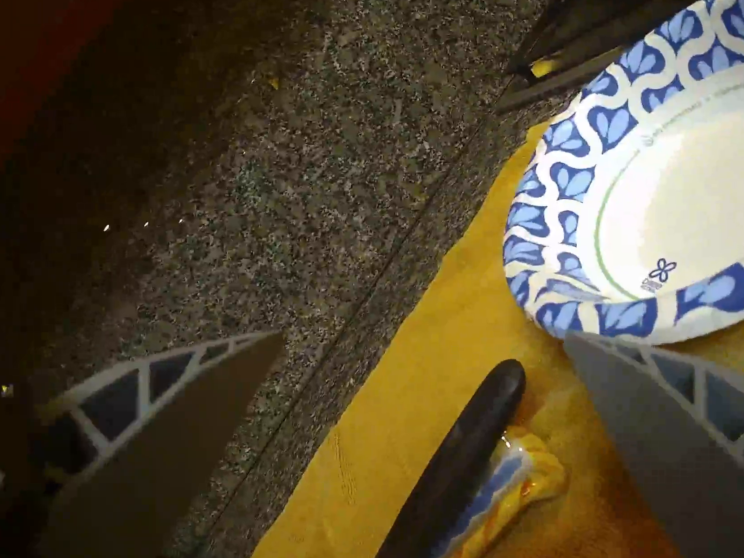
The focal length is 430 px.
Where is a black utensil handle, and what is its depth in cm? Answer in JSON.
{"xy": [443, 490], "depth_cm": 15.4}
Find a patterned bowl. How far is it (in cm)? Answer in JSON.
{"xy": [710, 172], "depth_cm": 18.5}
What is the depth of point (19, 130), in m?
0.426
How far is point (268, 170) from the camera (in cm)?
52.9
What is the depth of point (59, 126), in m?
0.453
